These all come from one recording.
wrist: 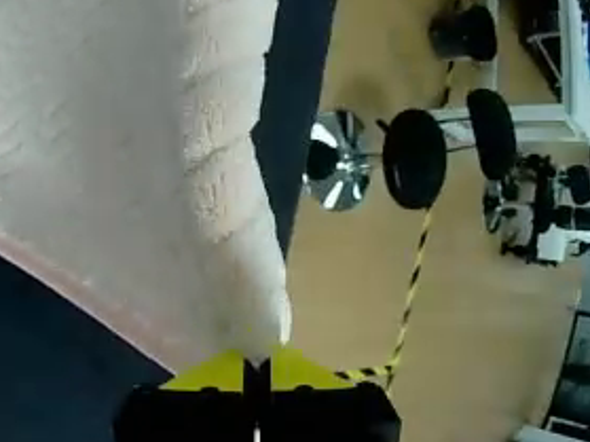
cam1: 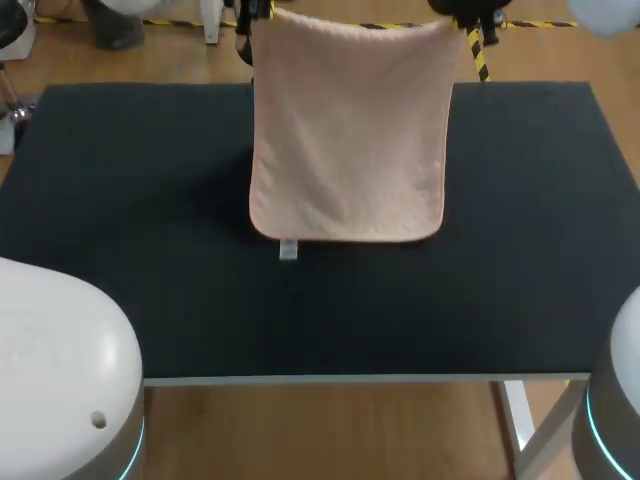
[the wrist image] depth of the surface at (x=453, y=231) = 2.1 m
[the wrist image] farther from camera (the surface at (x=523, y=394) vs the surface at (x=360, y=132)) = the surface at (x=523, y=394)
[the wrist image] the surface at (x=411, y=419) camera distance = 2.0 m
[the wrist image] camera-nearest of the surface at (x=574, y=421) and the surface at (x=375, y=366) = the surface at (x=375, y=366)
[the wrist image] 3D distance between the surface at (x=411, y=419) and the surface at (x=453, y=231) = 1.0 m
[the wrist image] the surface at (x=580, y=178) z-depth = 2.0 m
